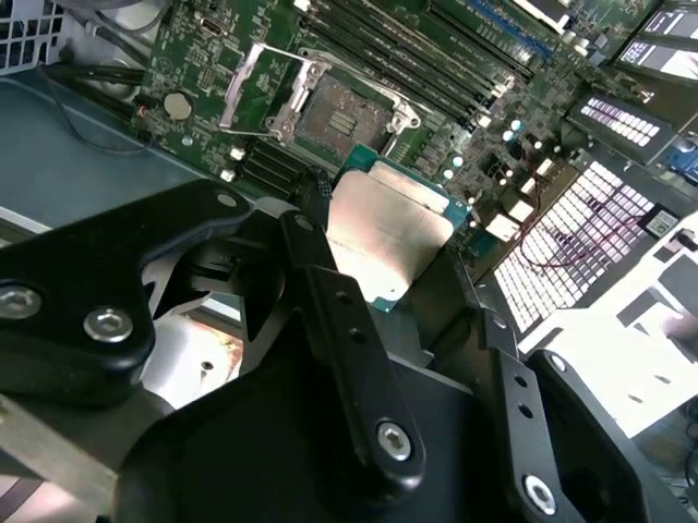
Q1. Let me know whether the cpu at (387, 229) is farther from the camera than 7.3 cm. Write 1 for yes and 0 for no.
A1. 1

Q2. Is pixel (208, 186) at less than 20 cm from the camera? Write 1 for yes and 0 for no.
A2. 1

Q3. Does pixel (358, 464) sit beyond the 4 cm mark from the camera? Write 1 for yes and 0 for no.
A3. 1

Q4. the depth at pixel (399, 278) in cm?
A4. about 16.2 cm

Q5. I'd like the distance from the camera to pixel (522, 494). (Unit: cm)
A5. about 6.7 cm

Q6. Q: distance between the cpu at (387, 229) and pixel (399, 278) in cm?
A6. about 2.2 cm

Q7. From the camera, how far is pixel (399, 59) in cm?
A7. about 30.4 cm

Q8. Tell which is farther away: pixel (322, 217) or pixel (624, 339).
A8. pixel (624, 339)

